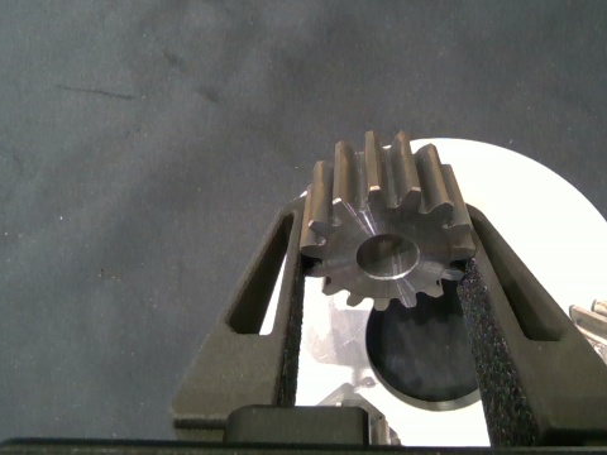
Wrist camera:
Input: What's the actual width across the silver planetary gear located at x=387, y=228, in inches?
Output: Maybe 1.6 in.
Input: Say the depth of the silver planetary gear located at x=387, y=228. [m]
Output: Its depth is about 0.096 m.
